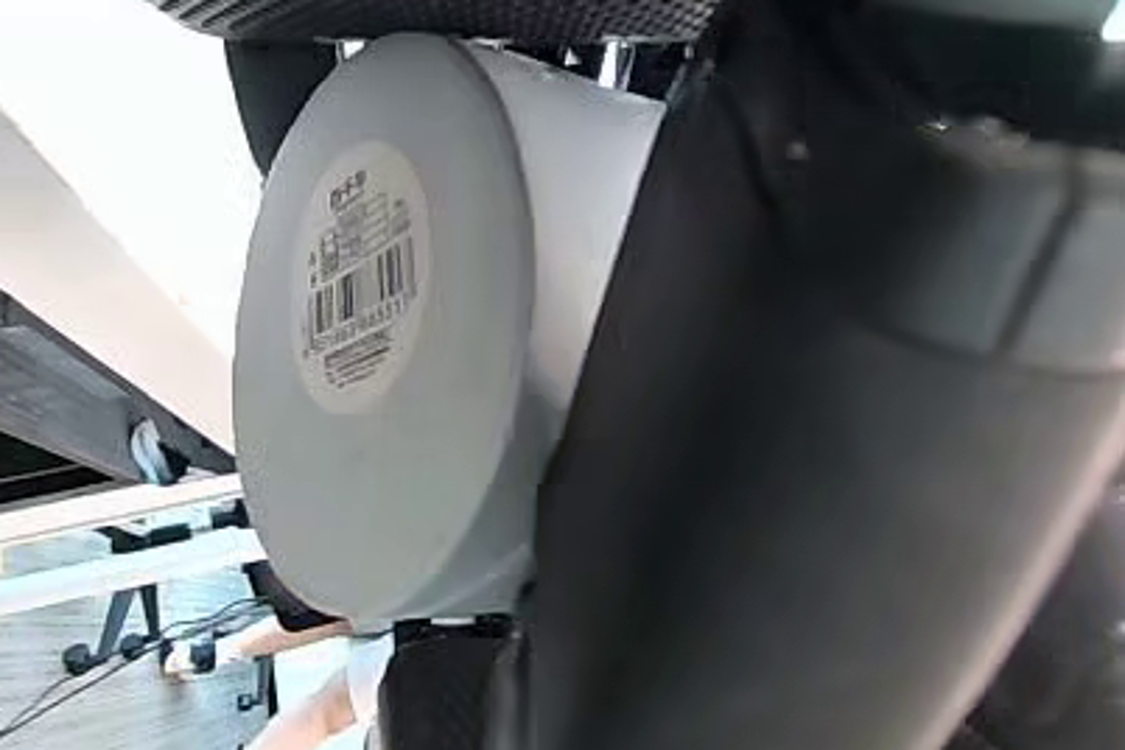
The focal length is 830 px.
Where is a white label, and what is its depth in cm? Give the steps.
Position in the image: (365, 244)
Edges: (345, 414), (378, 144)
Span in the image = √((378 − 345)² + (414 − 144)²) = 272 px
Physical span ≈ 3.0 cm
Depth = focal length × physical span ÷ span in the image = 830 × 3.0 ÷ 272 = 9.2 cm
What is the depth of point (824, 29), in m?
0.046
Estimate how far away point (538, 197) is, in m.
0.073
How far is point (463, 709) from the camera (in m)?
0.136
